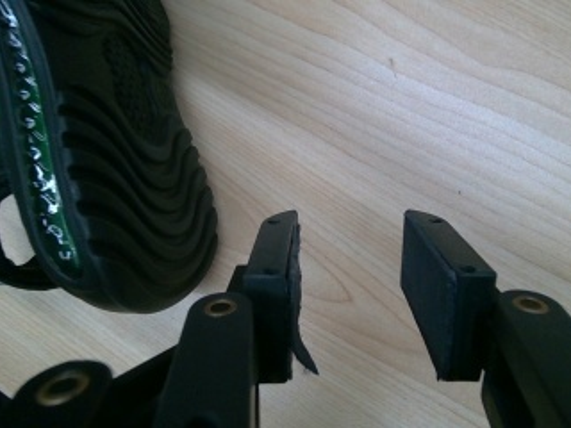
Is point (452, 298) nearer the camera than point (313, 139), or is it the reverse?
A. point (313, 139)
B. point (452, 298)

B.

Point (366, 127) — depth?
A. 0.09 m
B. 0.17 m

B.

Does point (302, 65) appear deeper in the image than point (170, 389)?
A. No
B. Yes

B.

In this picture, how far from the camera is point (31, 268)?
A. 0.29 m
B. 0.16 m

B.

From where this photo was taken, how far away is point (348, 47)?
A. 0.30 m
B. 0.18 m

B.

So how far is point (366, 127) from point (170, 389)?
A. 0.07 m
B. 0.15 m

B.

